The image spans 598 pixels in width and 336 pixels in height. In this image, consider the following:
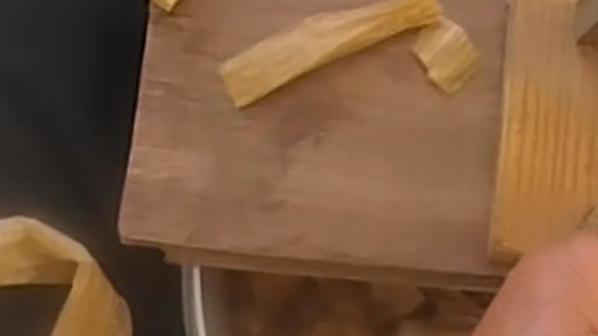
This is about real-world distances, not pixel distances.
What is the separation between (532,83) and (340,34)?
77 millimetres

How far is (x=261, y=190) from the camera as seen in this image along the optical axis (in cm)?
36.4

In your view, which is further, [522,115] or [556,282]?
[522,115]

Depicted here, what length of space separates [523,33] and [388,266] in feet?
0.338

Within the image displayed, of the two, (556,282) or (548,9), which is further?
(548,9)

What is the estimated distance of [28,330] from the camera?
1.274 feet

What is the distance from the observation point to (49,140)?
376mm

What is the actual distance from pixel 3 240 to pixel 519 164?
19.8cm

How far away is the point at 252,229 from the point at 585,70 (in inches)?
5.50

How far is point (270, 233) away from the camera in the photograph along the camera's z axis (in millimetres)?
361

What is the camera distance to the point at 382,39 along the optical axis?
36.8cm

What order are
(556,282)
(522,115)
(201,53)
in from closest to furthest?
(556,282), (522,115), (201,53)

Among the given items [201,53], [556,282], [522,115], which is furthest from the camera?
[201,53]

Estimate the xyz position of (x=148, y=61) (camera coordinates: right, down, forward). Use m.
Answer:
(-0.061, -0.043, 0.380)

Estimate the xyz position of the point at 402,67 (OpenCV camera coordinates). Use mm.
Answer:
(41, -40, 371)

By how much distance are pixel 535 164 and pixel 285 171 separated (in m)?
0.096

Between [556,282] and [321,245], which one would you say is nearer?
[556,282]

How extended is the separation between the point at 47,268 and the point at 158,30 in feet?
0.343

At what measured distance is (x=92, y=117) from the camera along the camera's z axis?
0.375 meters

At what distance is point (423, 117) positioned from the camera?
367 mm

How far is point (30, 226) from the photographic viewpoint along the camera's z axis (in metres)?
0.370

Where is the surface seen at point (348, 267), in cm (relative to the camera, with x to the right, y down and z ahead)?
(1.9, 3.8, 36.1)

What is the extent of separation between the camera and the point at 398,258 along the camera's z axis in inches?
14.06
